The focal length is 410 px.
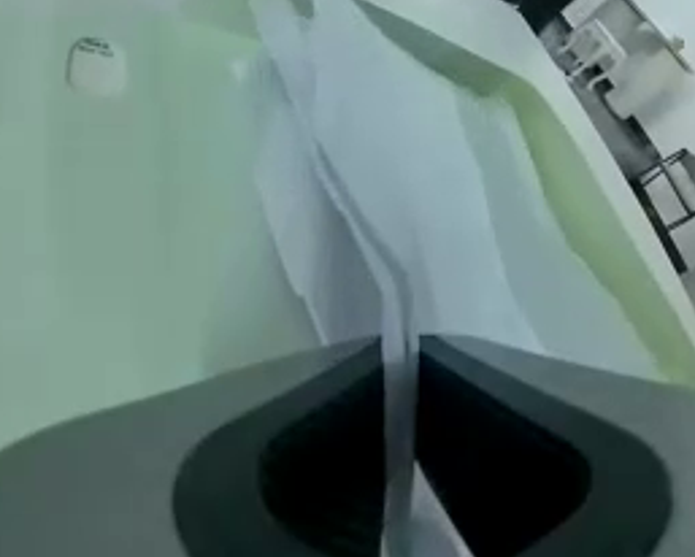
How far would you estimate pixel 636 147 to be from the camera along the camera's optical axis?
2626 mm

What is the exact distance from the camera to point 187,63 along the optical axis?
143 millimetres

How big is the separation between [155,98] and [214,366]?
93mm

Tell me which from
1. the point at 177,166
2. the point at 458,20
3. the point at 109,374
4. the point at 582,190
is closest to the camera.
the point at 109,374

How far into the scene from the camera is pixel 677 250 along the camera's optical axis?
8.848 feet

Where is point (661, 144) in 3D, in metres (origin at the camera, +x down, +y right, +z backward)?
(-0.932, 2.561, -2.639)

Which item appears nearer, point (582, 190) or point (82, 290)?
point (82, 290)

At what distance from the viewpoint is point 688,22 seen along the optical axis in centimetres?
218.2

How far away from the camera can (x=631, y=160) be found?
256.4 cm

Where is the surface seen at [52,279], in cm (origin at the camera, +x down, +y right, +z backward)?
(0.5, -7.5, -9.8)

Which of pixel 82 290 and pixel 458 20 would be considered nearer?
pixel 82 290

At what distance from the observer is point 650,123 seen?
266.5 cm

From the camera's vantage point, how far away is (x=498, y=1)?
484 millimetres

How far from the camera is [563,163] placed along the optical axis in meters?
0.201

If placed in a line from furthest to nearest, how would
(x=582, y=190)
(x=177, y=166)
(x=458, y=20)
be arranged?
(x=458, y=20) > (x=582, y=190) > (x=177, y=166)

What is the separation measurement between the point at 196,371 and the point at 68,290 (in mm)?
39

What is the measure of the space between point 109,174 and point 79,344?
50mm

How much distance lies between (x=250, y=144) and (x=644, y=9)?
4062 millimetres

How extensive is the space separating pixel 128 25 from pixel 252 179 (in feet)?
0.269

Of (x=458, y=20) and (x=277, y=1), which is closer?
(x=277, y=1)

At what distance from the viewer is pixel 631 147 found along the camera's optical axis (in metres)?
2.552

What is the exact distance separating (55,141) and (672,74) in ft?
11.849

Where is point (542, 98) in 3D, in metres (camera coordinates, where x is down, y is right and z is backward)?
(-0.097, 0.110, -0.197)
